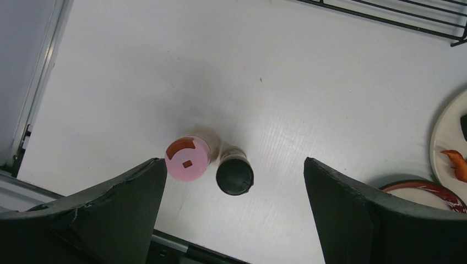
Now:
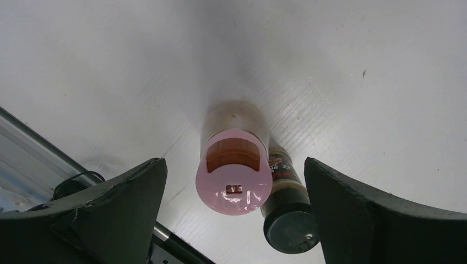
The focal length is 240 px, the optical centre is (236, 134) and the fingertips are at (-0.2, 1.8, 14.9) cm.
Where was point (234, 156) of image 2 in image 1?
[180, 145]
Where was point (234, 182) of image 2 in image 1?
[186, 159]
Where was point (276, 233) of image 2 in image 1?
[224, 182]
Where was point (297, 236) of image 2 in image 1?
[236, 179]
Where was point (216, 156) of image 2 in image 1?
[171, 149]
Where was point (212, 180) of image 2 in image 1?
[174, 163]
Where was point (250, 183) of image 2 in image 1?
[194, 157]
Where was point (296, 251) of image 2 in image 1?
[241, 189]
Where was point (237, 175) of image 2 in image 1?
[185, 155]
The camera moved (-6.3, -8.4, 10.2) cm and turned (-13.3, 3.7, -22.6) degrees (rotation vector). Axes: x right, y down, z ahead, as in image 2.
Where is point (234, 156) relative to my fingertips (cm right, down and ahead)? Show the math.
Match in image 1: (180, 145)
Lens distortion: small
Without the rotation = (180, 145) rotated by (13.3, -3.7, 22.6) degrees = (173, 63)
Disparity in y = 63 - 156 = -93 px
Pixels from centre = 63 - 134 = -71 px
Depth = (focal length * move down - pixels from centre * move ahead) / disparity = (240 * (-8.4) - (-71) * 10.2) / (-93) = (-2016 - (-724.2)) / (-93) = -1291.8 / (-93) = 13.9 cm
Right of the camera = (x - centre x) * depth / focal length = (234 - 236) * 13.9 / 240 = -0.1 cm
Down from the camera = (y - centre y) * depth / focal length = (156 - 134) * 13.9 / 240 = 1.3 cm
From the fingertips = (right, down, depth) - fingertips = (-0.1, 1.3, 13.9) - (-0.2, 1.8, 14.9) = (0.1, -0.5, -1.0) cm
Between the fingers? maybe
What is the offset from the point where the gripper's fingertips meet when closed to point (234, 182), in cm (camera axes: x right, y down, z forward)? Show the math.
Match in image 1: (186, 159)
Lens distortion: small
Without the rotation = (186, 159) rotated by (13.3, -3.7, 22.6) degrees = (174, 79)
Disparity in y = 79 - 182 = -103 px
Pixels from centre = 79 - 134 = -55 px
Depth = (focal length * move down - pixels from centre * move ahead) / disparity = (240 * (-8.4) - (-55) * 10.2) / (-103) = (-2016 - (-561)) / (-103) = -1455 / (-103) = 14.1 cm
Right of the camera = (x - centre x) * depth / focal length = (234 - 236) * 14.1 / 240 = -0.1 cm
Down from the camera = (y - centre y) * depth / focal length = (182 - 134) * 14.1 / 240 = 2.8 cm
From the fingertips = (right, down, depth) - fingertips = (-0.1, 2.8, 14.1) - (-0.2, 1.8, 14.9) = (0.1, 1.0, -0.8) cm
Between the fingers? yes
